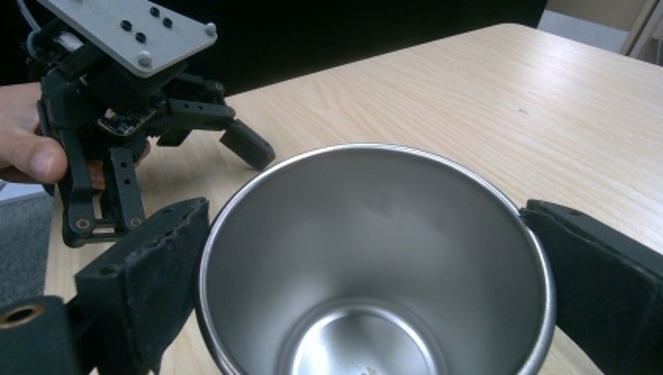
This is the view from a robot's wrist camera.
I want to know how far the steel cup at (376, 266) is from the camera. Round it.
11 cm

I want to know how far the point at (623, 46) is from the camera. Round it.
131 cm

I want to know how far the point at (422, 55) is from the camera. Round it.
42 cm

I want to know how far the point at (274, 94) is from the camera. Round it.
36 cm

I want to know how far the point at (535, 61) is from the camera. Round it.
40 cm

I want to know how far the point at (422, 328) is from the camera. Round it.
11 cm

